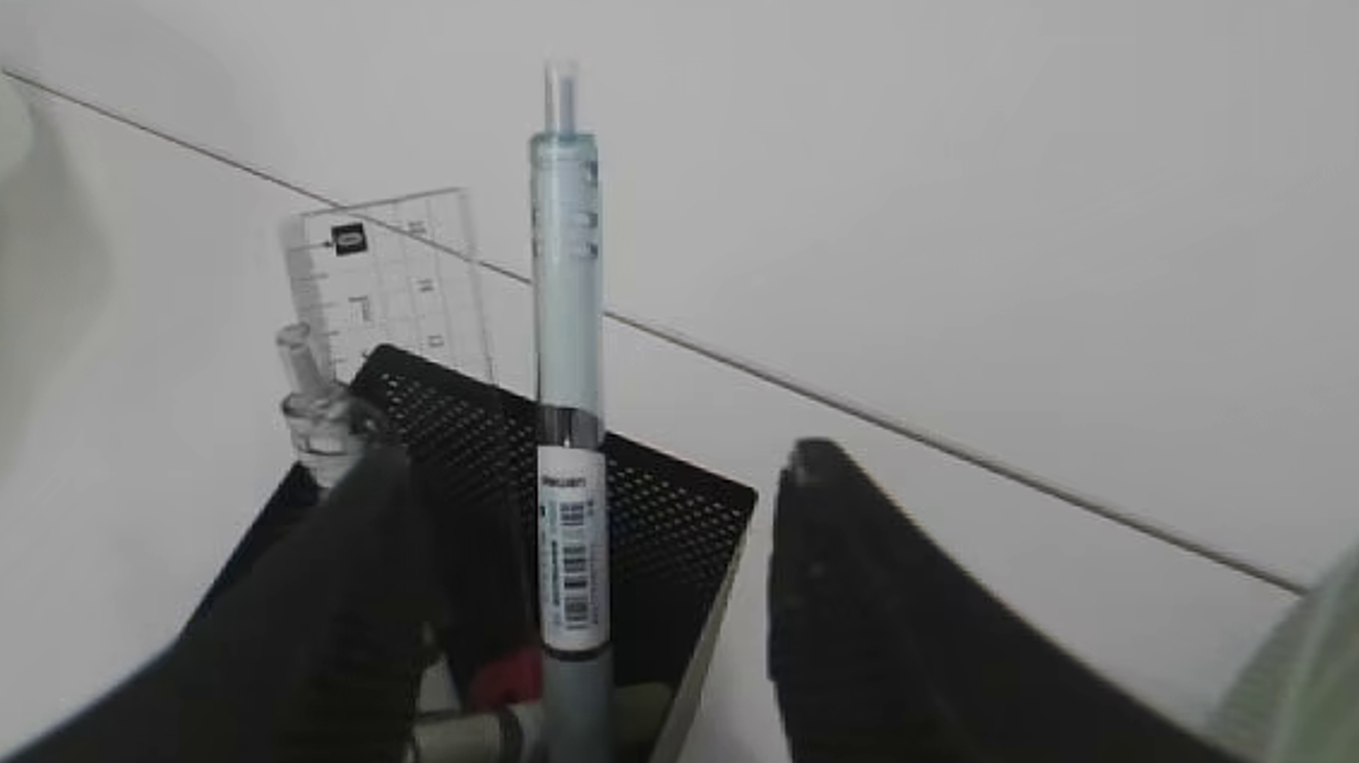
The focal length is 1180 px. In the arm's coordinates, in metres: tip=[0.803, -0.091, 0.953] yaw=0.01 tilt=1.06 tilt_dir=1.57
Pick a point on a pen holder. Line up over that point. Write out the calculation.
Pen holder: pixel (680, 517)
Spot straight below the gripper: (573, 697)
Gap right in the picture ≈ 0.019 m
Gap up in the picture ≈ 0.030 m
Picture right, in the arm's axes = (cos(yaw), sin(yaw)) = (cos(0.01), sin(0.01)) = (1.000, 0.010)
Picture up, in the arm's axes = (-sin(yaw), cos(yaw)) = (-0.010, 1.000)
Move = gap right · picture right + gap up · picture up = 0.019 · (1.000, 0.010) + 0.030 · (-0.010, 1.000) = (0.019, 0.030) m
Target = tip + move = (0.803, -0.091) + (0.019, 0.030) = (0.822, -0.061) m
Distance to move = √(0.019² + 0.030²) = 0.036 m
Lined up already (within 0.02 m)? 0.036 ≥ 0.02, so no
